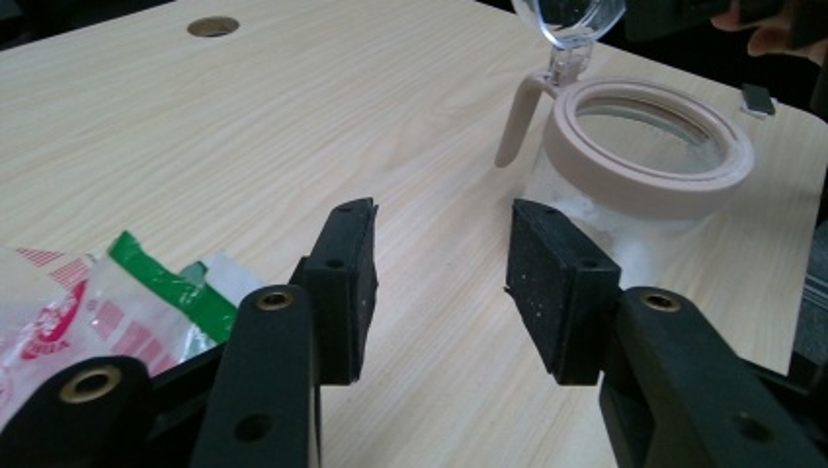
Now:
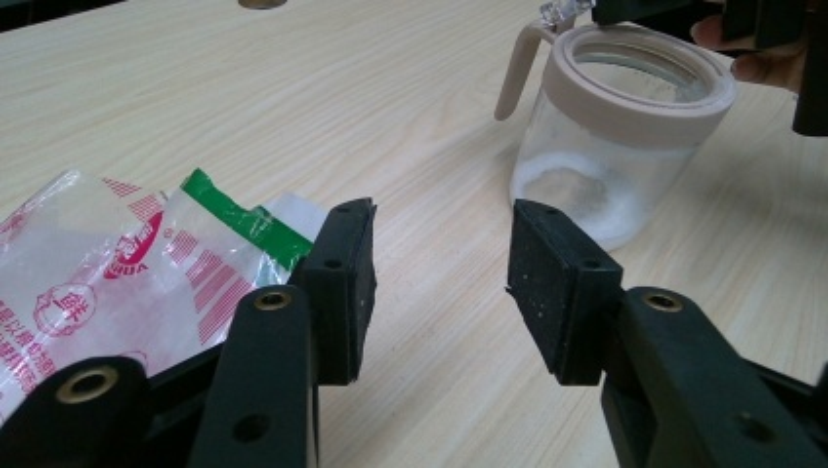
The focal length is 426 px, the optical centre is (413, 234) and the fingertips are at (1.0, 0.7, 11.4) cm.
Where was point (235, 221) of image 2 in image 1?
[163, 289]
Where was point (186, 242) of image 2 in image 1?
[111, 315]
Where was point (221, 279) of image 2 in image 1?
[149, 355]
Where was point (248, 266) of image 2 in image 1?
[176, 341]
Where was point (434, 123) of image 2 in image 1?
[390, 152]
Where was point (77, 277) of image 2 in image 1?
out of view
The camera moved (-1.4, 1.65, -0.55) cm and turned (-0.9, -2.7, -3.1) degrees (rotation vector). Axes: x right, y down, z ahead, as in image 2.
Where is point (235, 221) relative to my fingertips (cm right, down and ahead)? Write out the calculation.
In image 1: (163, 289)
Lens distortion: small
Without the rotation = (163, 289) rotated by (0.9, 2.7, 3.1) degrees = (187, 268)
Disparity in x = 187 - 235 = -48 px
Pixels from centre = 187 - 413 = -226 px
Depth = (focal length · move right - pixels from centre · move ahead) / disparity = (426 · (-1.4) - (-226) · (-0.55)) / (-48) = (-596.4 - 124.3) / (-48) = -720.7 / (-48) = 15.0 cm
Right of the camera = (x - centre x) · depth / focal length = (235 - 413) · 15.0 / 426 = -6.3 cm
Down from the camera = (y - centre y) · depth / focal length = (221 - 234) · 15.0 / 426 = -0.5 cm
From the fingertips = (right, down, depth) - fingertips = (-6.3, -0.5, 15.0) - (1.0, 0.7, 11.4) = (-7.3, -1.2, 3.6) cm
Would the fingertips close on that exact spot? no
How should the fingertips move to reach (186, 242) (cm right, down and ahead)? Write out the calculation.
In image 1: (111, 315)
Lens distortion: small
Without the rotation = (111, 315) rotated by (0.9, 2.7, 3.1) degrees = (137, 290)
Disparity in x = 137 - 186 = -49 px
Pixels from centre = 137 - 413 = -276 px
Depth = (focal length · move right - pixels from centre · move ahead) / disparity = (426 · (-1.4) - (-276) · (-0.55)) / (-49) = (-596.4 - 151.8) / (-49) = -748.2 / (-49) = 15.3 cm
Right of the camera = (x - centre x) · depth / focal length = (186 - 413) · 15.3 / 426 = -8.2 cm
Down from the camera = (y - centre y) · depth / focal length = (242 - 234) · 15.3 / 426 = 0.3 cm
From the fingertips = (right, down, depth) - fingertips = (-8.2, 0.3, 15.3) - (1.0, 0.7, 11.4) = (-9.2, -0.4, 3.9) cm
Would the fingertips close on that exact spot? no
